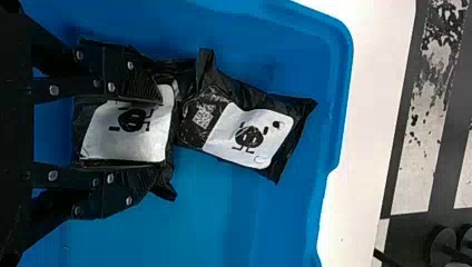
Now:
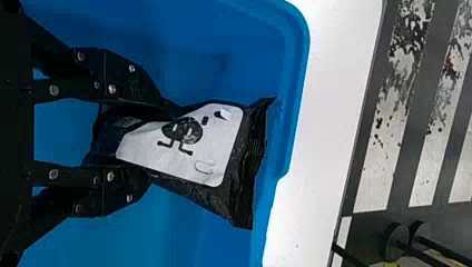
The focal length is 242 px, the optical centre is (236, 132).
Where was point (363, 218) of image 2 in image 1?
[402, 220]
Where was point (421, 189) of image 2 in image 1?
[467, 189]
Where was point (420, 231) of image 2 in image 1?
[468, 235]
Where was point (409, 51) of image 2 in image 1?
[444, 43]
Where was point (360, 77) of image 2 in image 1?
[396, 76]
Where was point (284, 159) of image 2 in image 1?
[334, 155]
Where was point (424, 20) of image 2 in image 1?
[460, 8]
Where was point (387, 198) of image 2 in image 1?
[429, 199]
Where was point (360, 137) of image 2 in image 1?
[396, 135]
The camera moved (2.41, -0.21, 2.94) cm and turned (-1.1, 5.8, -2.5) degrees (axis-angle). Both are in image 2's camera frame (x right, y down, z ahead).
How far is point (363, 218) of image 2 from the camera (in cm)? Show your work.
Match in image 1: (402, 220)
Lens distortion: small
Corrected for the turn = (402, 220) rotated by (1.1, -5.8, 2.5) degrees = (364, 216)
Parallax in y = 216 - 218 = -2 px, too small to triangulate
Estimated depth ≈ 169.5 cm
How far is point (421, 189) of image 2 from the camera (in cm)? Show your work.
Match in image 1: (467, 189)
Lens distortion: small
Corrected for the turn = (467, 189) rotated by (1.1, -5.8, 2.5) degrees = (421, 188)
Parallax in y = 188 - 189 = -1 px, too small to triangulate
Estimated depth ≈ 202.8 cm
